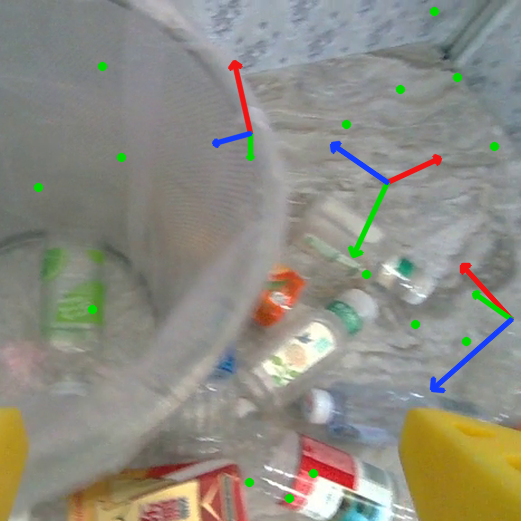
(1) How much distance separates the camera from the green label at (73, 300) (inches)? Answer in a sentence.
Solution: It's about 15.2 in away.
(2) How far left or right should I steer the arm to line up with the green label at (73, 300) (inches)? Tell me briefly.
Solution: 4.8 in left, approximately.
